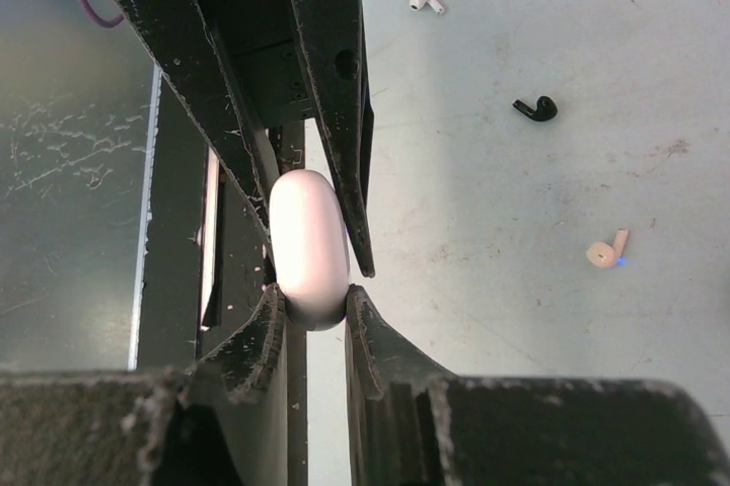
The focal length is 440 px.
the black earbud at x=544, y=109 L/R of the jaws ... Right.
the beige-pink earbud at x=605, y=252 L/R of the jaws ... Right.
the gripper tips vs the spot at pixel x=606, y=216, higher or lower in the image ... Lower.
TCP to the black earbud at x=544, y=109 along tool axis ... 0.193 m.
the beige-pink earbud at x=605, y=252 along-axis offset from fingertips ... 0.092 m.
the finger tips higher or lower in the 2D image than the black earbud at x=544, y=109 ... Lower.
